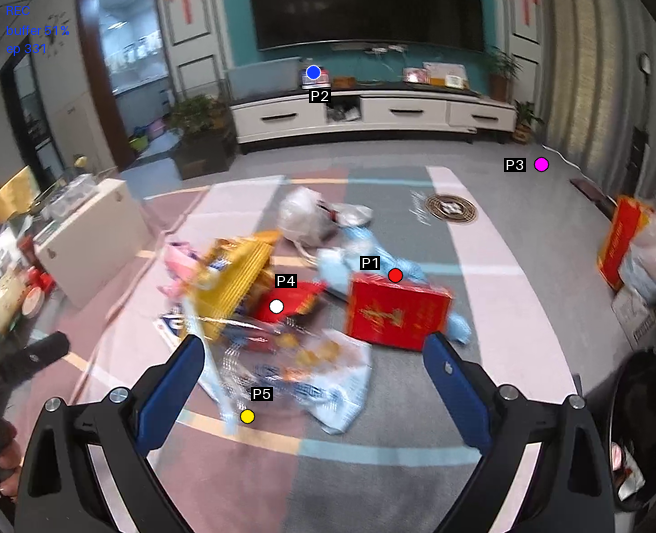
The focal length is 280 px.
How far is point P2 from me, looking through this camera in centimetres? 145.2
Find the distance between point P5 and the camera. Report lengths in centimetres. 20.3
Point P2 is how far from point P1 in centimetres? 171.1
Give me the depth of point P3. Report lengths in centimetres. 149.2
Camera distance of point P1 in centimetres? 27.2
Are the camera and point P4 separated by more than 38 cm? no
